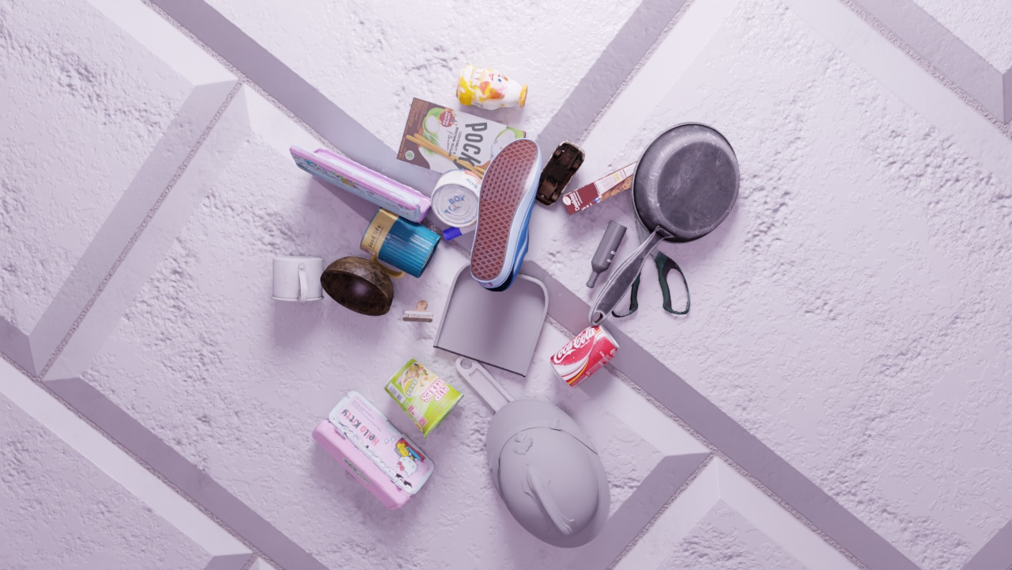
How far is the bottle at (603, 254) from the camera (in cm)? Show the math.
Edges: (618, 223), (588, 288)
True span ≈ 11.6 cm
Span in the image = √((618 - 588)² + (288 - 223)²) = 72 px
Focal length ≈ 730 px
Distance = focal length · true span / span in the image = 730 · 11.6 / 72 = 117.6 cm
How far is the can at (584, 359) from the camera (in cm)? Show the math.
Edges: (558, 376), (611, 334)
True span ≈ 10.9 cm
Span in the image = √((611 - 558)² + (376 - 334)²) = 68 px
Distance = focal length · true span / span in the image = 730 · 10.9 / 68 = 117.0 cm
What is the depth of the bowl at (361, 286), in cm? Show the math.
Edges: (321, 285), (393, 285)
True span ≈ 11.7 cm
Span in the image = 393 - 321 = 72 px
Distance = focal length · true span / span in the image = 730 · 11.7 / 72 = 118.6 cm
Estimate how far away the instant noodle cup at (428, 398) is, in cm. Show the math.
Edges: (398, 370), (445, 417)
True span ≈ 11.1 cm
Span in the image = √((445 - 398)² + (417 - 370)²) = 66 px
Distance = focal length · true span / span in the image = 730 · 11.1 / 66 = 122.8 cm
